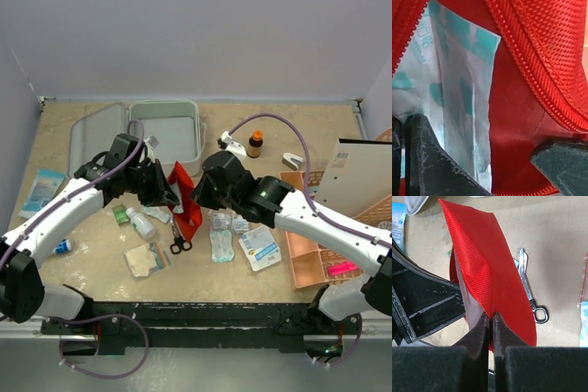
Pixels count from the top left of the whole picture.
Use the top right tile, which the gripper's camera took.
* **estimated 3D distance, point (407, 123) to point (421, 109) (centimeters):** 1.0
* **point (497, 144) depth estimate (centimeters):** 16.3
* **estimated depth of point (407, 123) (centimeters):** 14.1
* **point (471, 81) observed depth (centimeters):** 14.5
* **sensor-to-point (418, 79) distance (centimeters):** 14.7
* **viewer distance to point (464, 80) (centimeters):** 14.7
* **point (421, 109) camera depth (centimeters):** 15.0
